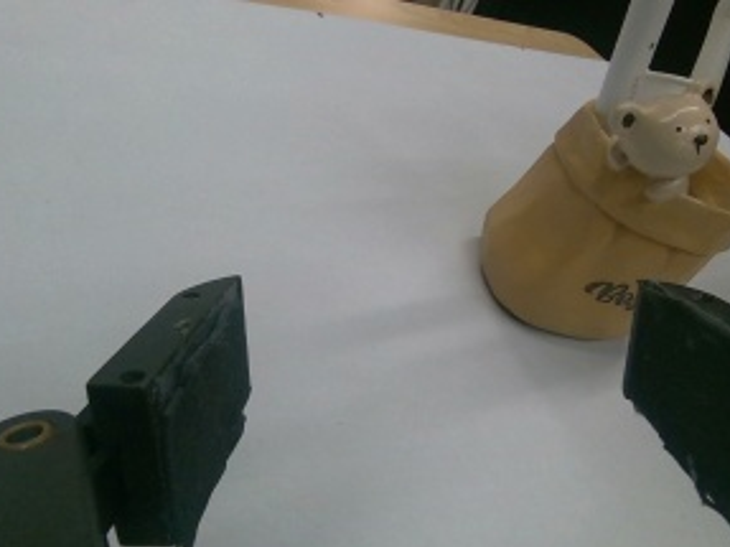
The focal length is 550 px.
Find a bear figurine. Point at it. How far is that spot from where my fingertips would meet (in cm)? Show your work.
Where the fingertips would meet: at (430, 315), depth ≈ 11.2 cm
Bear figurine: at (665, 128), depth ≈ 16.6 cm
Ahead = object depth - fingertip depth = 16.6 - 11.2 = 5.4 cm
Right of the fingertips ≈ 7.6 cm
Down from the fingertips ≈ -5.5 cm
Total distance = sqrt(ahead^2 + right^2 + down^2) = sqrt(5.4^2 + 7.6^2 + (-5.5)^2) = 10.8 cm
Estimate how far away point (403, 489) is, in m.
0.16
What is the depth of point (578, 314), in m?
0.22
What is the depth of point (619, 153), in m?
0.18
